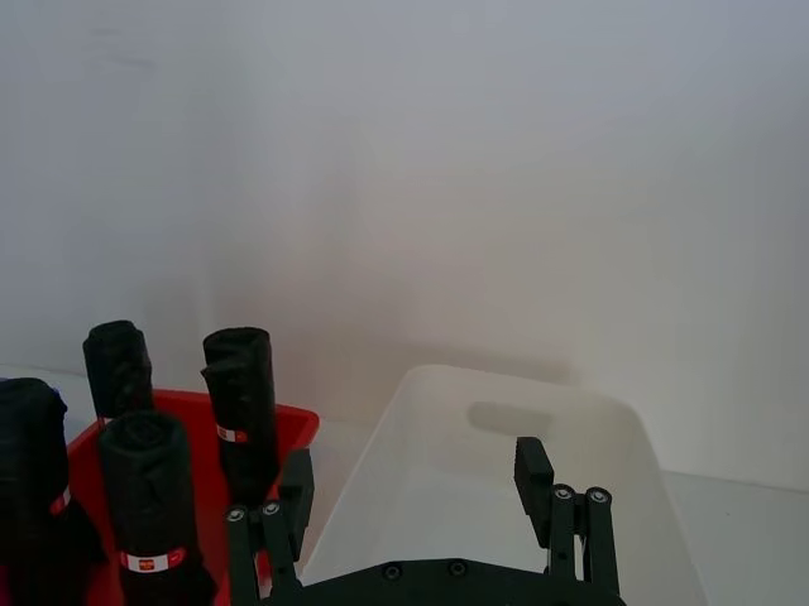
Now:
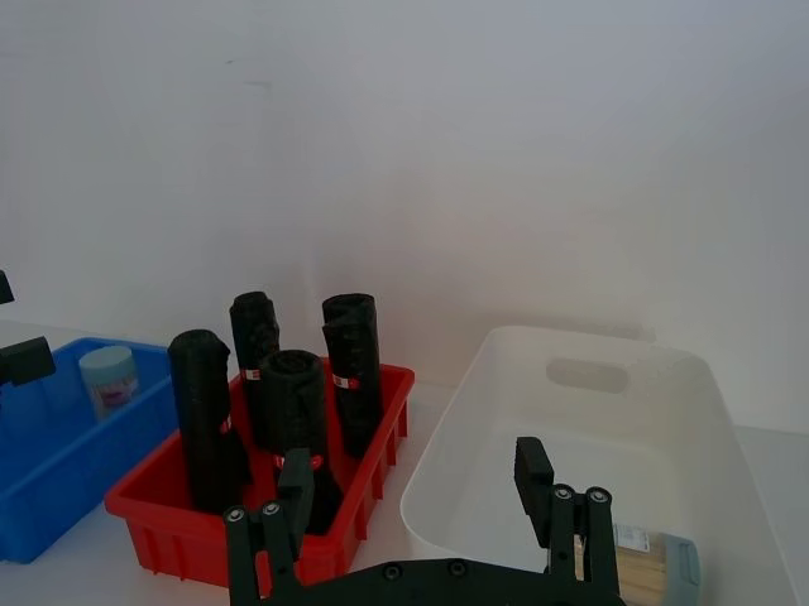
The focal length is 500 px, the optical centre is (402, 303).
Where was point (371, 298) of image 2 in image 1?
[265, 334]
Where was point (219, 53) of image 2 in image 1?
[90, 22]
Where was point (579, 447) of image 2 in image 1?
[501, 500]
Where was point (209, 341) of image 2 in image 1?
[33, 398]
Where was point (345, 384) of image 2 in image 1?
[231, 437]
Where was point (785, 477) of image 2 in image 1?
[707, 529]
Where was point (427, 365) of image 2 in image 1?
[338, 400]
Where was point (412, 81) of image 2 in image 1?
[327, 79]
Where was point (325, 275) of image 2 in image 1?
[221, 296]
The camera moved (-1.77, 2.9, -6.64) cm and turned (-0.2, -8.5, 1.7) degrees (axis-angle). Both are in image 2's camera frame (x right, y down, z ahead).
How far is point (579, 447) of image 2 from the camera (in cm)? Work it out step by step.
Match in image 1: (501, 500)
Lens distortion: small
Corrected for the turn = (501, 500) rotated by (0.2, 8.5, -1.7) degrees = (587, 502)
Shift in y = 502 - 447 = 55 px
Pixels from centre = 502 - 303 = 199 px
Depth = (focal length × move down - pixels from centre × move ahead) / shift = (500 × 2.9 - 199 × (-6.64)) / 55 = (1450 - (-1321.36)) / 55 = 2771.36 / 55 = 50.4 cm
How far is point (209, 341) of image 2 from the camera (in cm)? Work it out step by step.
Match in image 1: (33, 398)
Lens distortion: small
Corrected for the turn = (33, 398) rotated by (0.2, 8.5, -1.7) degrees = (140, 397)
Shift in x = 140 - 209 = -69 px
Pixels from centre = 140 - 402 = -262 px
Depth = (focal length × move right - pixels from centre × move ahead) / shift = (500 × (-1.77) - (-262) × (-6.64)) / (-69) = (-885 - 1739.68) / (-69) = -2624.68 / (-69) = 38.0 cm
